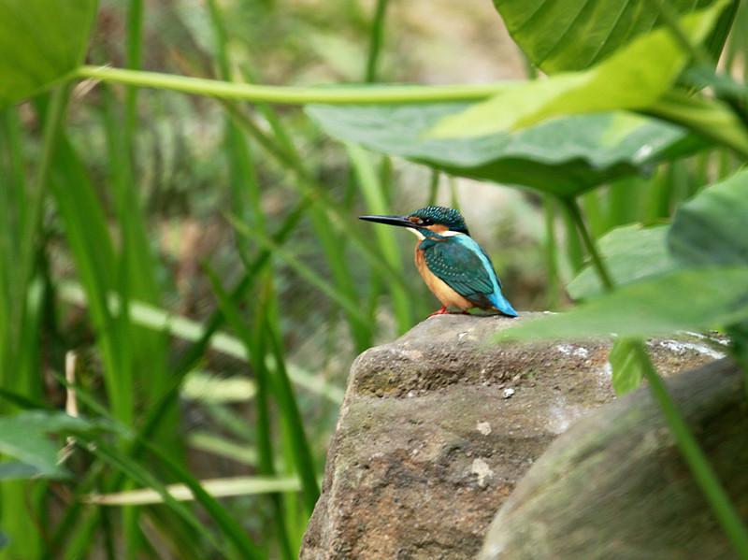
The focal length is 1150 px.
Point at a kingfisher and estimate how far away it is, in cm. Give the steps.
Location: (451, 260)
Endpoints: (409, 215), (510, 316)
Apparent size = sqrt((510 - 409)**2 + (316 - 215)**2) = 143 px
Actual size ~ 7.5 cm
Distance = focal length * actual size / apparent size = 1150 * 7.5 / 143 = 60.3 cm
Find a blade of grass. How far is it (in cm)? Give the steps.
Location: (187, 494)
Endpoints: (84, 501), (299, 482)
Apparent size = sqrt((299 - 84)**2 + (501 - 482)**2) = 216 px
Actual size ~ 12.0 cm
Distance = focal length * actual size / apparent size = 1150 * 12.0 / 216 = 63.9 cm
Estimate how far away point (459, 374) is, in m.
0.496
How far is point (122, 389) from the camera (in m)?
0.662
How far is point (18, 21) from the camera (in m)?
0.373
